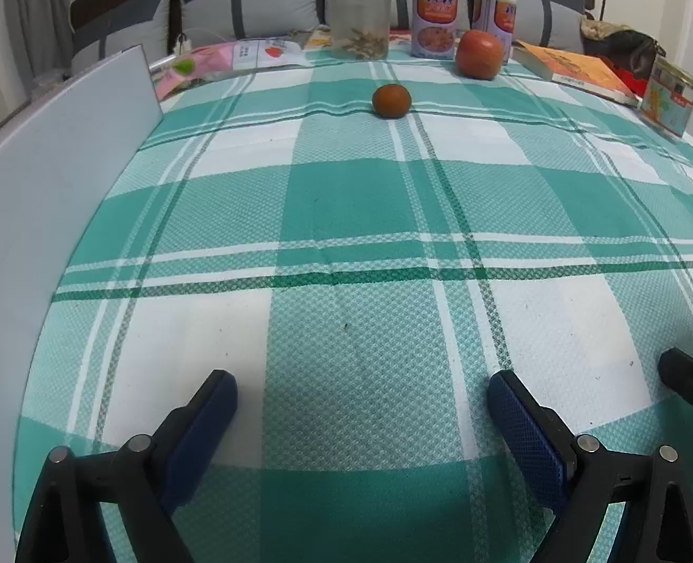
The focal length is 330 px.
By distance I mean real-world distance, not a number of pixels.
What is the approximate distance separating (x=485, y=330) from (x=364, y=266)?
59mm

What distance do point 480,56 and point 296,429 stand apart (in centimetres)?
40.1

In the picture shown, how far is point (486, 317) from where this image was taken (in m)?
0.126

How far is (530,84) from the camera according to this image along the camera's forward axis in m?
0.323

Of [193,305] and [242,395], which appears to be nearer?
[242,395]

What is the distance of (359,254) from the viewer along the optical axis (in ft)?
0.492

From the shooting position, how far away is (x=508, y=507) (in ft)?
0.261

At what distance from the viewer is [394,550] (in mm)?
76

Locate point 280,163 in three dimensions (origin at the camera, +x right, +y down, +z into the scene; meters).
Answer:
(-0.044, -0.078, 0.204)

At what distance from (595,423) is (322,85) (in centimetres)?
35.7

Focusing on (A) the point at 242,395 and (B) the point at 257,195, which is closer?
(A) the point at 242,395

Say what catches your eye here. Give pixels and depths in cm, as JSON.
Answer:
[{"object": "cloth", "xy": [363, 209], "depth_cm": 17.0}]

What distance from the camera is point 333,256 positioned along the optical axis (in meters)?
0.150

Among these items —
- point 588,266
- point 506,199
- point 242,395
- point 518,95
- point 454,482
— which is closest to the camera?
point 454,482

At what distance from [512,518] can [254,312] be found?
128mm

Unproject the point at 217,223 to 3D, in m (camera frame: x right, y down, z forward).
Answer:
(-0.073, -0.033, 0.172)

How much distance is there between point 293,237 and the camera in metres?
0.161

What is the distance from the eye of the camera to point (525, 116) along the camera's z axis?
250 millimetres
